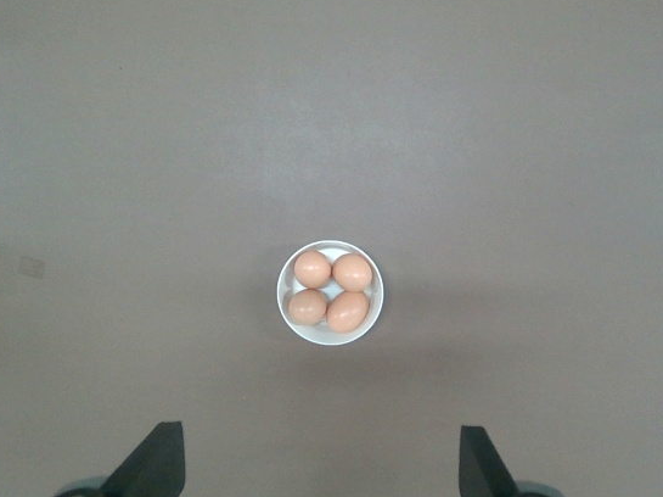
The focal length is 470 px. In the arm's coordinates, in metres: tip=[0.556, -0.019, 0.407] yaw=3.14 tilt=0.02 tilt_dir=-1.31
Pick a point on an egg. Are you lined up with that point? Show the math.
Egg: pixel (347, 312)
Spot straight below the gripper: (345, 288)
Offset right in the image ≈ 0.001 m
Offset up in the image ≈ -0.028 m
Image right, in the arm's axes = (cos(yaw), sin(yaw)) = (cos(3.14), sin(3.14)) = (-1.000, 0.002)
Image up, in the arm's axes = (-sin(yaw), cos(yaw)) = (-0.002, -1.000)
Move = offset right · image right + offset up · image up = 0.001 · (-1.000, 0.002) + (-0.028) · (-0.002, -1.000) = (-0.001, 0.028) m
Target = tip + move = (0.556, -0.019) + (-0.001, 0.028) = (0.555, 0.009) m
Length of the move = √((-0.001)² + 0.028²) = 0.028 m
Lined up (within 0.02 m)? 0.028 ≥ 0.02, so no
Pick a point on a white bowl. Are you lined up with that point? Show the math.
White bowl: pixel (320, 334)
Spot straight below the gripper: (345, 288)
Offset right in the image ≈ -0.030 m
Offset up in the image ≈ -0.053 m
Image right, in the arm's axes = (cos(yaw), sin(yaw)) = (cos(3.14), sin(3.14)) = (-1.000, 0.002)
Image up, in the arm's axes = (-sin(yaw), cos(yaw)) = (-0.002, -1.000)
Move = offset right · image right + offset up · image up = -0.030 · (-1.000, 0.002) + (-0.053) · (-0.002, -1.000) = (0.030, 0.053) m
Target = tip + move = (0.556, -0.019) + (0.030, 0.053) = (0.586, 0.034) m
Length of the move = √(0.030² + 0.053²) = 0.061 m
Lined up (within 0.02 m)? 0.061 ≥ 0.02, so no
